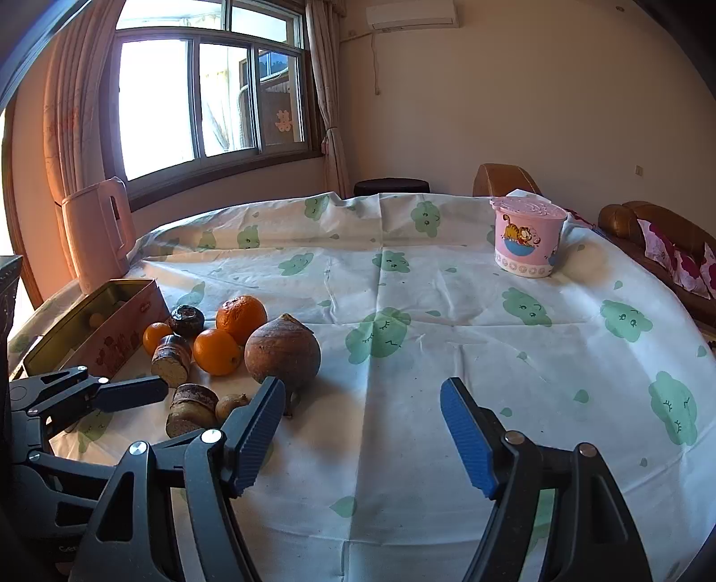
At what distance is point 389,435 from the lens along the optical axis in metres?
0.144

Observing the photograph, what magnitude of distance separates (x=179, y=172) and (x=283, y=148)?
0.961m

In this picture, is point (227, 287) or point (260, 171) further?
point (260, 171)

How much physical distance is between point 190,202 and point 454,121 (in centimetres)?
207.6

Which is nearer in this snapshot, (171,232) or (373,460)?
(373,460)

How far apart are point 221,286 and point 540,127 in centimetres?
251.1

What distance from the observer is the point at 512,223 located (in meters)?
0.272

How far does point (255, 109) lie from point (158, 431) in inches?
80.01

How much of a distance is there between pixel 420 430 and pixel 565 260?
0.998ft

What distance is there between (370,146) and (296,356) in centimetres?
256.6

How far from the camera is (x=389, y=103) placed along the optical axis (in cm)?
193.7

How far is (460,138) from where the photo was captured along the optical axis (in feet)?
6.201

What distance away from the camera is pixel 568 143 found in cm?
147.4

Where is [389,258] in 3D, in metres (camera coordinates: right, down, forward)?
(0.035, -0.062, 0.343)

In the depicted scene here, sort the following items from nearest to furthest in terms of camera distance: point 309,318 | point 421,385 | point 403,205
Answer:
point 421,385
point 309,318
point 403,205

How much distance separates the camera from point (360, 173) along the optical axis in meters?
2.393

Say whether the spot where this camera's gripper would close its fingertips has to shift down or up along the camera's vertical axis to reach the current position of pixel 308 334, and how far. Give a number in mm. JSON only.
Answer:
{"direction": "up", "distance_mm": 21}

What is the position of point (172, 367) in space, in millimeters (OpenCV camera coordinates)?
(-142, 45, 168)

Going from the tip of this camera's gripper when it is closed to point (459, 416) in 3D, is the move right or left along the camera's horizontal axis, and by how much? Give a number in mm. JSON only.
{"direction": "right", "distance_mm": 35}

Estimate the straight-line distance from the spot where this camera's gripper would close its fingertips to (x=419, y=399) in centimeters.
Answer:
5.4

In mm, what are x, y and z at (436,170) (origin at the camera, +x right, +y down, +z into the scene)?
(656, -1210, 2131)

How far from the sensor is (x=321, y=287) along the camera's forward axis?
0.289m

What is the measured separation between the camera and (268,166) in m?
1.643

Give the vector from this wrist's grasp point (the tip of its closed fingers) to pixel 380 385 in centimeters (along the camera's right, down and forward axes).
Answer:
(1.1, 1.4, 4.6)

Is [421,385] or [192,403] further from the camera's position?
[421,385]

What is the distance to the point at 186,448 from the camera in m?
0.068

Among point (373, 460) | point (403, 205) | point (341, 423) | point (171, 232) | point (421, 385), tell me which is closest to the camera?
point (373, 460)
